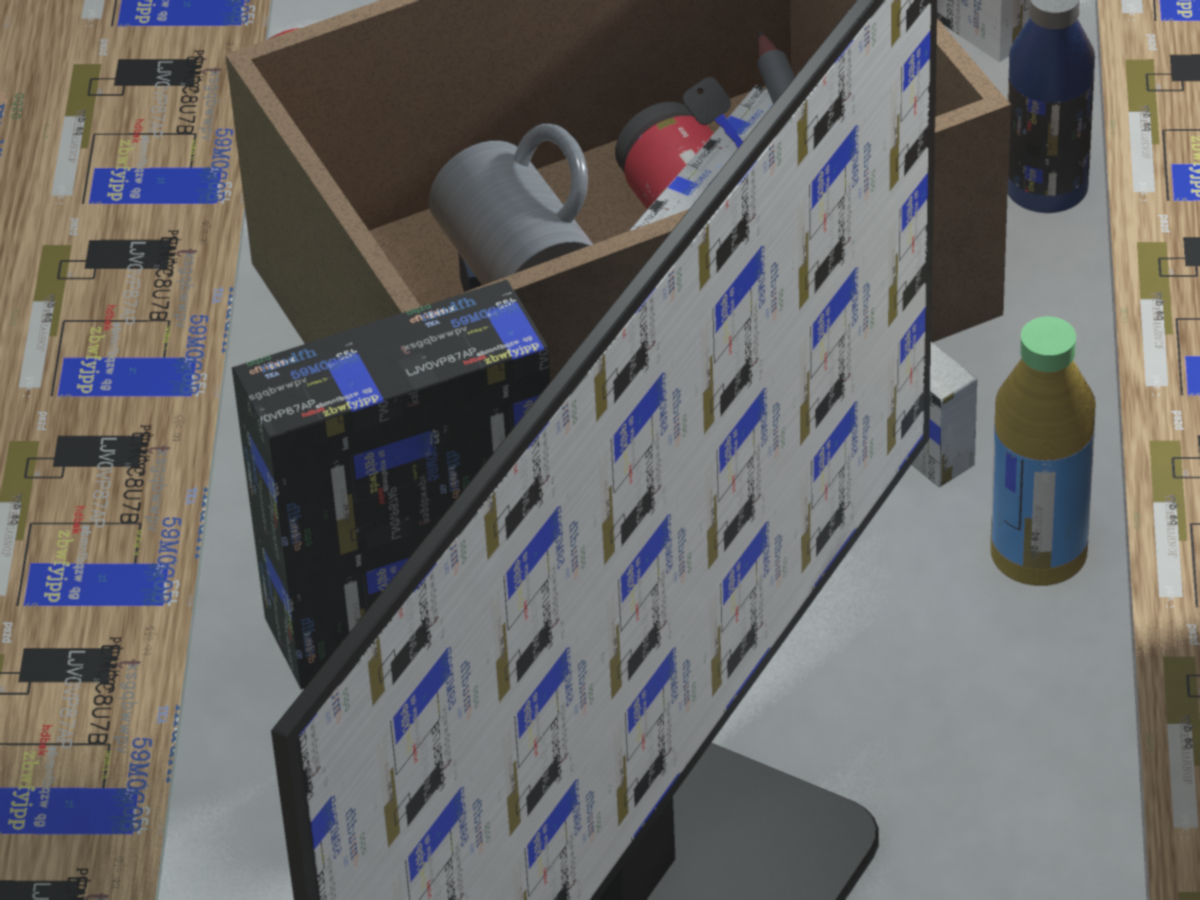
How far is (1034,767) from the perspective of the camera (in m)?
2.575

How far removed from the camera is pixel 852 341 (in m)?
2.462

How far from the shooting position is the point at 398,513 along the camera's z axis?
2567mm

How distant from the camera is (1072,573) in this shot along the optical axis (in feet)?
8.757

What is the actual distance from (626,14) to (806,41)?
0.127 meters

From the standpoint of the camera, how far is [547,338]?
2.646 metres

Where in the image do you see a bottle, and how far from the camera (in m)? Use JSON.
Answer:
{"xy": [1043, 460], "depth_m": 2.593}

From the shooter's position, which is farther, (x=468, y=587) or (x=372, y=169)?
(x=372, y=169)

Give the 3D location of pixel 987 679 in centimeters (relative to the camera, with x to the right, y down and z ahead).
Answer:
(21.6, 12.8, 262.0)

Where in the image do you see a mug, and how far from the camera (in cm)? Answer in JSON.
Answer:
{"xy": [509, 205], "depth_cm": 275.0}

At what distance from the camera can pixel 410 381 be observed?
251.2cm

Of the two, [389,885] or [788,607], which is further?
[788,607]

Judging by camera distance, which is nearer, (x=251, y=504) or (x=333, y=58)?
(x=251, y=504)

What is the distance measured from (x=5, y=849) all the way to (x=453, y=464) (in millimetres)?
986

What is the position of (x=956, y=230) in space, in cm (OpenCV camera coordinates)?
(20.9, -12.9, 274.9)

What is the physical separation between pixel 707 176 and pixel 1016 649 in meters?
0.356

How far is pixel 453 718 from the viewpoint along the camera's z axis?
84.96 inches

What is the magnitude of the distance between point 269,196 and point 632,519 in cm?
57.8

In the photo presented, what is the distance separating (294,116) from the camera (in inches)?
110.07
